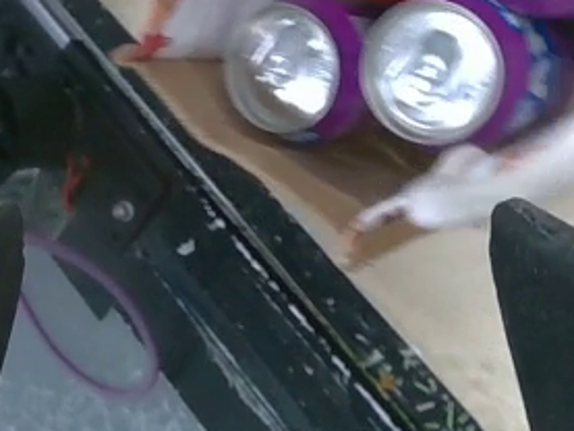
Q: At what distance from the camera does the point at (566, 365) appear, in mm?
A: 116 millimetres
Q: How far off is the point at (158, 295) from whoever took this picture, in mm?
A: 537 millimetres
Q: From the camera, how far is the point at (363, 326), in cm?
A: 46.9 centimetres
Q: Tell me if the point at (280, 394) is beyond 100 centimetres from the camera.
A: no
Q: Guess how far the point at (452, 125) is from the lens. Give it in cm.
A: 30.1 centimetres
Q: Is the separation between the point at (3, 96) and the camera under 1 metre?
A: yes
